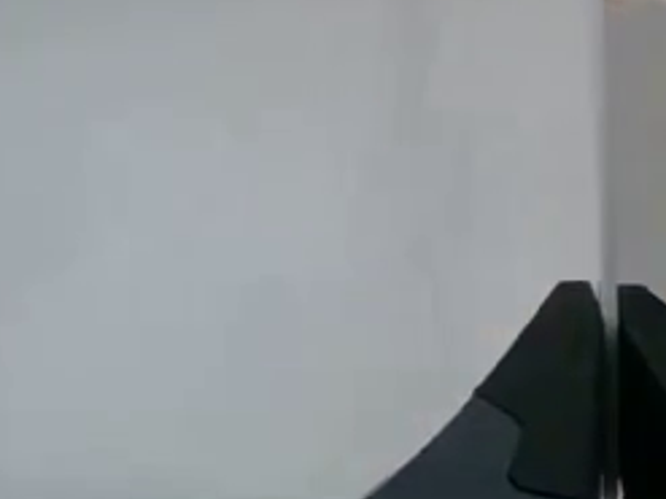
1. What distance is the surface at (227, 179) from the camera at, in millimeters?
The z-distance from the camera to the surface at (227, 179) is 181 mm.
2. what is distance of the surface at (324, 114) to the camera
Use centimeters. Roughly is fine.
Looking through the camera, the surface at (324, 114) is about 17 cm away.
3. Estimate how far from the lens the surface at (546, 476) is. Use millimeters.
From the lens, the surface at (546, 476) is about 60 mm away.
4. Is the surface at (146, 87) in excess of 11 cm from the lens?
Yes
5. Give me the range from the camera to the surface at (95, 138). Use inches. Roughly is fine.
Looking through the camera, the surface at (95, 138) is about 7 in away.
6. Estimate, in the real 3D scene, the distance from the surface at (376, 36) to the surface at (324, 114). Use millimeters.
In the real scene, the surface at (376, 36) and the surface at (324, 114) are separated by 19 mm, point to point.
